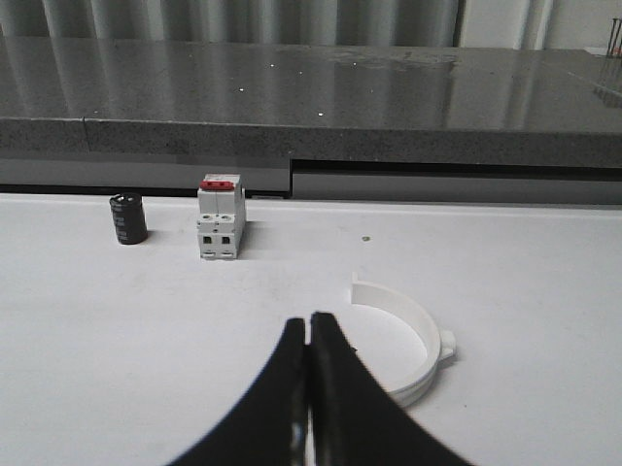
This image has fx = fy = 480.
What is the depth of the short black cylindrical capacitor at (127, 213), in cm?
48.0
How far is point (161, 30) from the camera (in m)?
1.044
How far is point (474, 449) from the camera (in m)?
0.289
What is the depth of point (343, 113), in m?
0.578
